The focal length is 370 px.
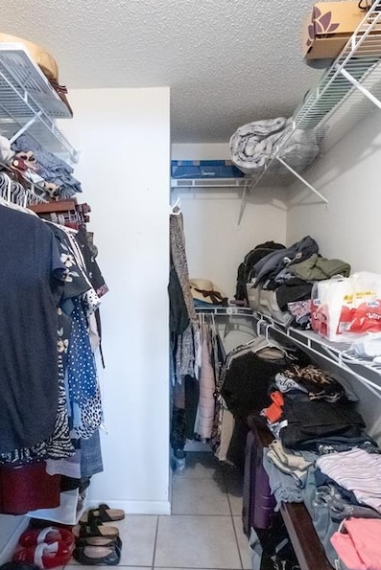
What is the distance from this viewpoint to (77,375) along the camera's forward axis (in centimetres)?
120

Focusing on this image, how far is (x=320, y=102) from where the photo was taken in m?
1.56

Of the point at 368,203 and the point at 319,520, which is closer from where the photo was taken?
the point at 319,520

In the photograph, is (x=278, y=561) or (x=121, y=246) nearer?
(x=278, y=561)

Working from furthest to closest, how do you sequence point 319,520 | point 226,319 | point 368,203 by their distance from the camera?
point 226,319 → point 368,203 → point 319,520

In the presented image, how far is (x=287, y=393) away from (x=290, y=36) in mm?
1446

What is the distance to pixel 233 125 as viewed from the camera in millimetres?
2485

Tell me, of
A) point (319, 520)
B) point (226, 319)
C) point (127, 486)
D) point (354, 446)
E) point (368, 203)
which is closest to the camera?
point (319, 520)

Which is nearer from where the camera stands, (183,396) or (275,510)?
(275,510)

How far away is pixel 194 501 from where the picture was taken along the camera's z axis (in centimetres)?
214

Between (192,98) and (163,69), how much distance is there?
0.31 m

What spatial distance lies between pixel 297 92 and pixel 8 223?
5.61ft

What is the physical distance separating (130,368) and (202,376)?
1.61 feet

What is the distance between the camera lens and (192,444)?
2722 mm

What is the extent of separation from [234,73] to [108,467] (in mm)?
2172

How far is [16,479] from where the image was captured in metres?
1.32

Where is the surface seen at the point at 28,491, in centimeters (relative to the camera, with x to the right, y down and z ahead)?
(-63, 81, 132)

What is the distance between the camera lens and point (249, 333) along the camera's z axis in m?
2.79

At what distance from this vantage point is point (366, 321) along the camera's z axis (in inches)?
45.3

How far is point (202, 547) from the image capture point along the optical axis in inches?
68.4

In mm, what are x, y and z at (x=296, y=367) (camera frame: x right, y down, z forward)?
(510, 414, 1798)

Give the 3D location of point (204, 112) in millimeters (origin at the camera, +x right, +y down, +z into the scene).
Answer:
(75, -1005, 2320)

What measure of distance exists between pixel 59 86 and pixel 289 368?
1587 millimetres
